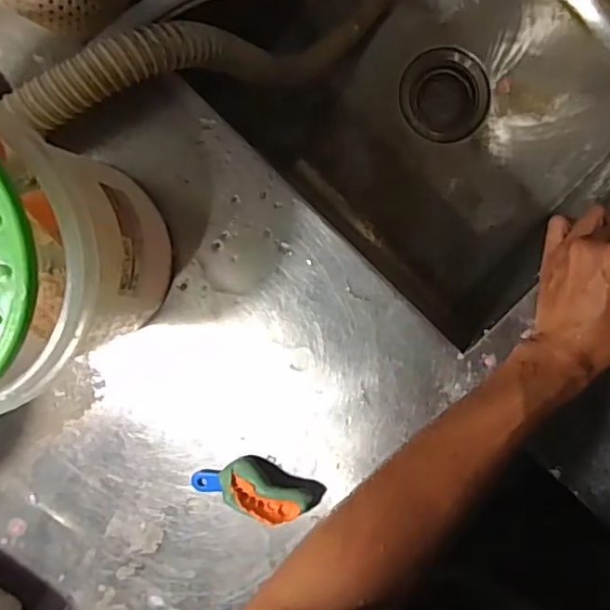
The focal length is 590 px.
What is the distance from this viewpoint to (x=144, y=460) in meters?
0.521

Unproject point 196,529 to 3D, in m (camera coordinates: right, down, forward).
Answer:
(-0.087, 0.192, 0.516)

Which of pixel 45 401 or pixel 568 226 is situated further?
pixel 45 401

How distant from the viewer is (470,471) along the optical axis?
345 millimetres

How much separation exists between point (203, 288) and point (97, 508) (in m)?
0.213

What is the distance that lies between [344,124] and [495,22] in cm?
21.9

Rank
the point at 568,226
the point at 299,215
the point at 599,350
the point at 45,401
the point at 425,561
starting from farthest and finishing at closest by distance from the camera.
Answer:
the point at 45,401, the point at 299,215, the point at 568,226, the point at 599,350, the point at 425,561

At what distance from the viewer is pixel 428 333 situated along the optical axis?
1.530ft

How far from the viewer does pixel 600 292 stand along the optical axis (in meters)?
0.371

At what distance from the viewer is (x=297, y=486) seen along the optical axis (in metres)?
0.481

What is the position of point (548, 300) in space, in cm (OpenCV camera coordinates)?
(17.6, -0.3, 40.4)

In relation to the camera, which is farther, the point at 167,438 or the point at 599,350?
the point at 167,438

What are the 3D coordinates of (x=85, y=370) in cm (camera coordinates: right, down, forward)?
(-17.3, 5.6, 52.2)

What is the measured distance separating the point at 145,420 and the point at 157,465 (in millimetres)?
40

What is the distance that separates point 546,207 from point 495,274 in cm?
10.3

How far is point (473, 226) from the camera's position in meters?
0.732

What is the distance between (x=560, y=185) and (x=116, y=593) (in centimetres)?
64.7

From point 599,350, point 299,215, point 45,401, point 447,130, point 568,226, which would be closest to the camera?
point 599,350

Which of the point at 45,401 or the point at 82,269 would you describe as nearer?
the point at 82,269

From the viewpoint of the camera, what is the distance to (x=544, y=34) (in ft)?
2.287

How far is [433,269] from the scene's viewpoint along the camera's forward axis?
0.751 meters

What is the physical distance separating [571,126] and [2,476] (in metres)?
0.706

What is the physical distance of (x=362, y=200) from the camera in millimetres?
765
